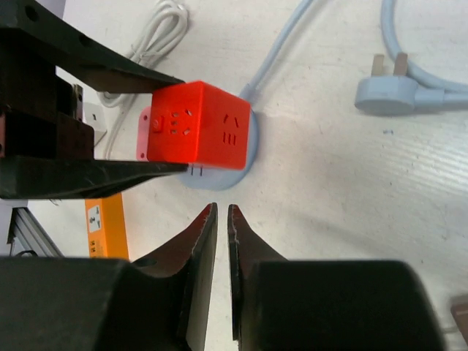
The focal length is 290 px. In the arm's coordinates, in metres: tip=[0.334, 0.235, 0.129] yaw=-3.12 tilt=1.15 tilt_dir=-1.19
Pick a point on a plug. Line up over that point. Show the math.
Plug: pixel (395, 94)
Where the gripper would land: (312, 214)
Error right in the picture ~ 0.074 m
Error up in the picture ~ 0.071 m
Picture right, in the arm's axes = (cos(yaw), sin(yaw)) = (cos(-3.12), sin(-3.12)) = (-1.000, -0.022)
Picture up, in the arm's axes = (-sin(yaw), cos(yaw)) = (0.022, -1.000)
Move = error right * picture right + error up * picture up = 0.074 * (-1.000, -0.022) + 0.071 * (0.022, -1.000) = (-0.072, -0.073) m
New position = tip + move = (0.334, 0.235) + (-0.072, -0.073) = (0.262, 0.162) m
Distance to move = sqrt((-0.072)**2 + (-0.073)**2) = 0.103 m
Lined up to begin with (within 0.02 m)? 0.103 >= 0.02, so no
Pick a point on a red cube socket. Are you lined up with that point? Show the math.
Red cube socket: pixel (199, 122)
Where the gripper would land: (312, 214)
Error right in the picture ~ -0.039 m
Error up in the picture ~ 0.062 m
Picture right, in the arm's axes = (cos(yaw), sin(yaw)) = (cos(-3.12), sin(-3.12)) = (-1.000, -0.022)
Picture up, in the arm's axes = (-sin(yaw), cos(yaw)) = (0.022, -1.000)
Move = error right * picture right + error up * picture up = -0.039 * (-1.000, -0.022) + 0.062 * (0.022, -1.000) = (0.040, -0.061) m
New position = tip + move = (0.334, 0.235) + (0.040, -0.061) = (0.374, 0.174) m
Distance to move = sqrt(0.040**2 + (-0.061)**2) = 0.073 m
Lined up (within 0.02 m)? 0.073 >= 0.02, so no
